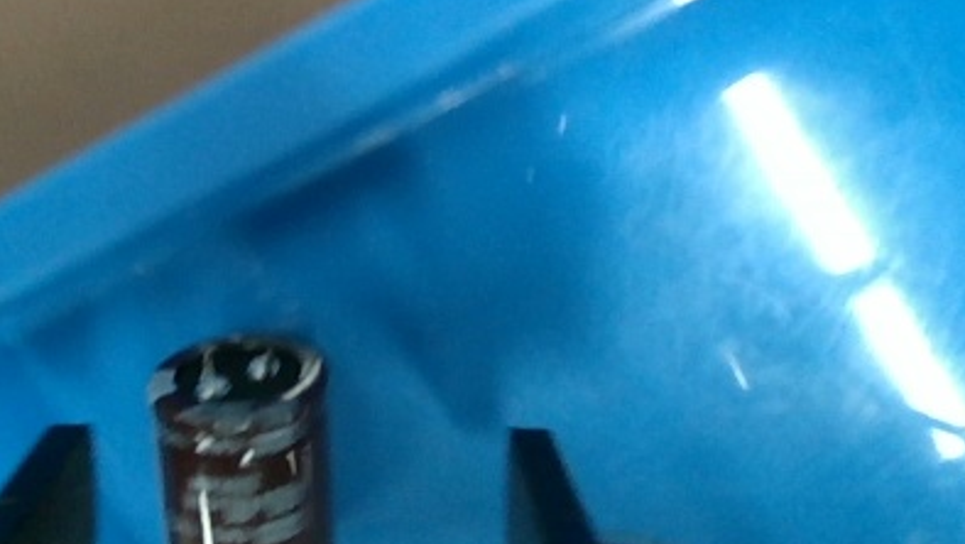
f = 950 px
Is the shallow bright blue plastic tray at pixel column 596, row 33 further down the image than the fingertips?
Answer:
no
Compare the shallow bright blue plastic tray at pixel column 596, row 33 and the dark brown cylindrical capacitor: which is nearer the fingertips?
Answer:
dark brown cylindrical capacitor
